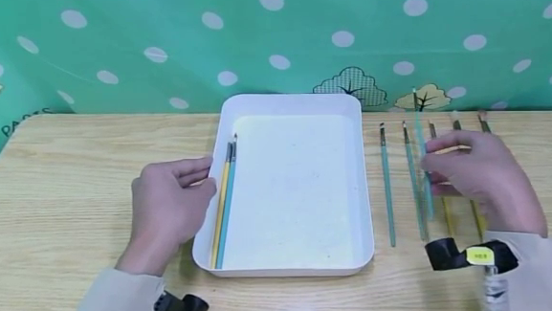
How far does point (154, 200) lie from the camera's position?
44.3 cm

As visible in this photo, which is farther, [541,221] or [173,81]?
[173,81]

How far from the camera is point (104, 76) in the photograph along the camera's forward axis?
0.605m

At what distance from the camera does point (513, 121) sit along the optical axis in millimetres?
597

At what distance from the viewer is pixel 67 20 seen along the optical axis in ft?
1.712

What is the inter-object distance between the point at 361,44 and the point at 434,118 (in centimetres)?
18.3

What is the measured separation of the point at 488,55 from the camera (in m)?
0.512

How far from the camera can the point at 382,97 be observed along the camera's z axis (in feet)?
1.970

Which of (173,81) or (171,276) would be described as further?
(173,81)

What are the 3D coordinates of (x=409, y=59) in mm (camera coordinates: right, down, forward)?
(164, -131, 527)

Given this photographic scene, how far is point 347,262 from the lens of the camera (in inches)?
19.42

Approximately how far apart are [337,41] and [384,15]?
0.065m

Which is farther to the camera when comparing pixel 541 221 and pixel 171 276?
pixel 171 276

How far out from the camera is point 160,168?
1.538ft

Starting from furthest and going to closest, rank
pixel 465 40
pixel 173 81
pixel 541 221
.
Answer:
pixel 173 81 → pixel 465 40 → pixel 541 221

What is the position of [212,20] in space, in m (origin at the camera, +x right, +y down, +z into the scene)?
(-0.074, -0.174, 0.515)

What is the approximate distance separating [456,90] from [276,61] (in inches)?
9.70

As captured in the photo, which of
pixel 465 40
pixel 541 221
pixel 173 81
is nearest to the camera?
pixel 541 221

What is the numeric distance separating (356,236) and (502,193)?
0.191 m

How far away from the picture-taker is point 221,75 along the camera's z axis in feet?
1.961

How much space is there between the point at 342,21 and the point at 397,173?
0.727 ft

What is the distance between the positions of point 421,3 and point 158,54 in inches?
12.66

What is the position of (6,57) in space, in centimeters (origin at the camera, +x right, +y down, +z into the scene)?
(-34.5, -14.2, 60.3)
